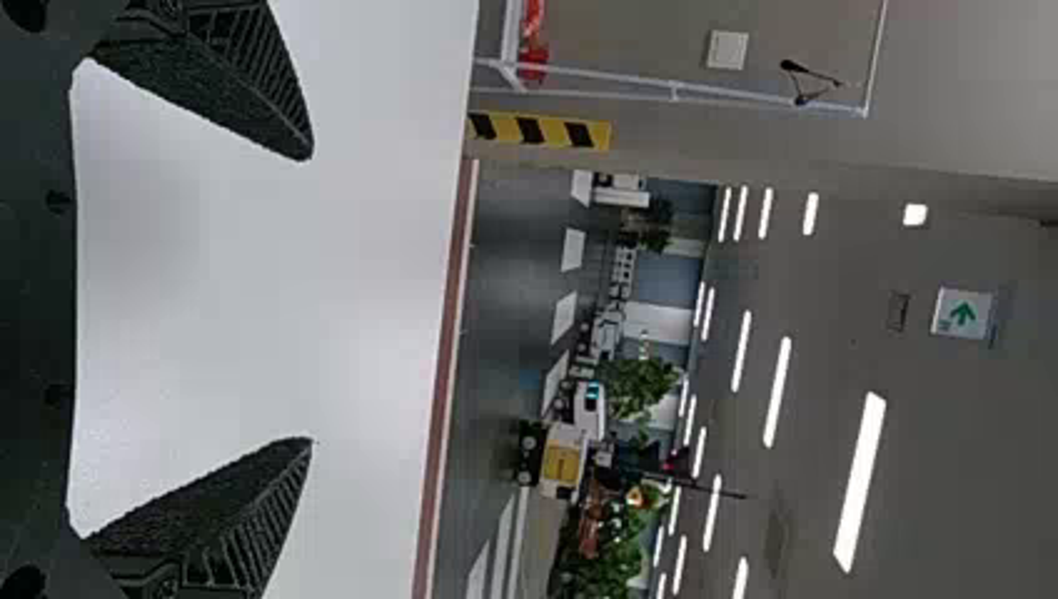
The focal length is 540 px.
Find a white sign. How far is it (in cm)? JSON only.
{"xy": [959, 315], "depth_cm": 256.9}
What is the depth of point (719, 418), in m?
9.05
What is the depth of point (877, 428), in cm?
355.5
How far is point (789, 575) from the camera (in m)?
4.72
